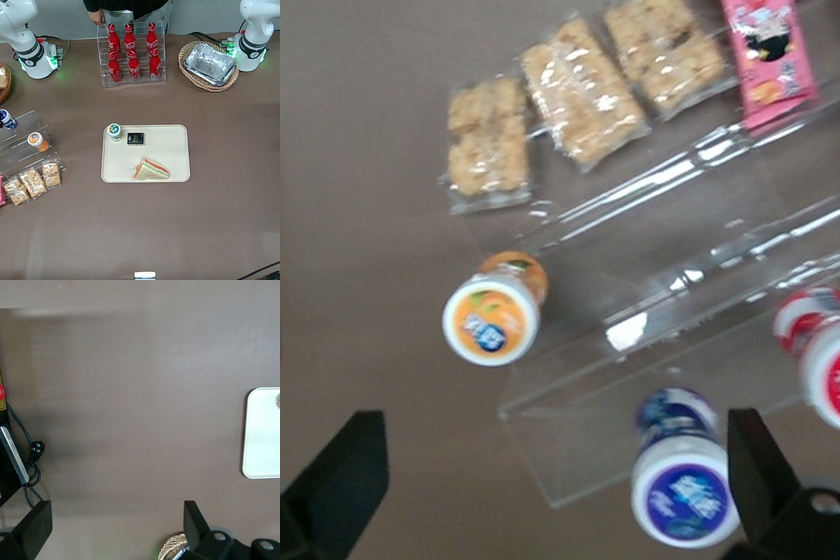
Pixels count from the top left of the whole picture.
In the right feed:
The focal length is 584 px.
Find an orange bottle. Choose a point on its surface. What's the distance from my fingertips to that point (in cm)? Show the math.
Where the fingertips would meet: at (562, 415), depth ~ 15.5 cm
Orange bottle: at (491, 310), depth ~ 35.0 cm
Ahead = object depth - fingertip depth = 35.0 - 15.5 = 19.5 cm
Right of the fingertips ~ -5.5 cm
Down from the fingertips ~ 0.4 cm
Total distance = sqrt(ahead**2 + right**2 + down**2) = sqrt(19.5**2 + (-5.5)**2 + 0.4**2) = 20.3 cm
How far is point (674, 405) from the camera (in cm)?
36.0
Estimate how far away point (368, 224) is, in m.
0.52
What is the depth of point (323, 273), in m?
0.53
